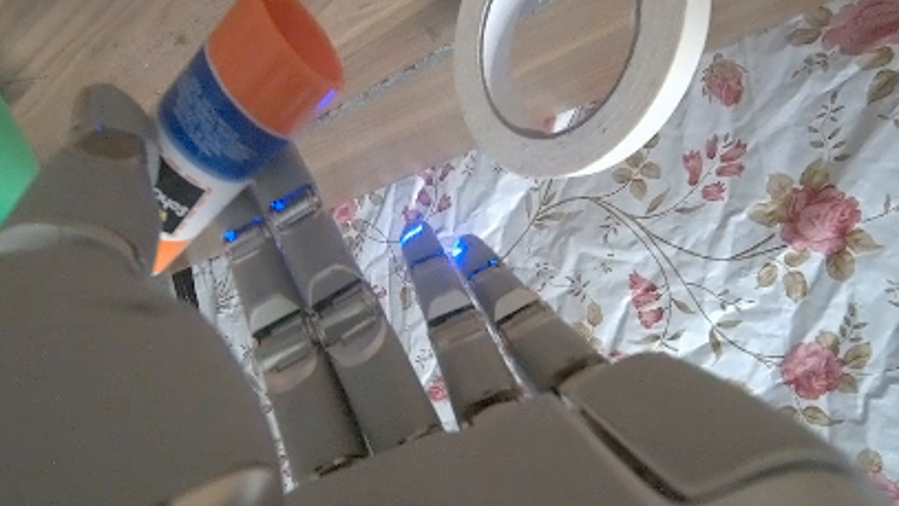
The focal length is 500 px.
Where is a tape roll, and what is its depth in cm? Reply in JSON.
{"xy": [630, 111], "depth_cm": 20.0}
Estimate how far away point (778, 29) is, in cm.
45.1
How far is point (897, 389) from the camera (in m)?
0.418
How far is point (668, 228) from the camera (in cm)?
50.2
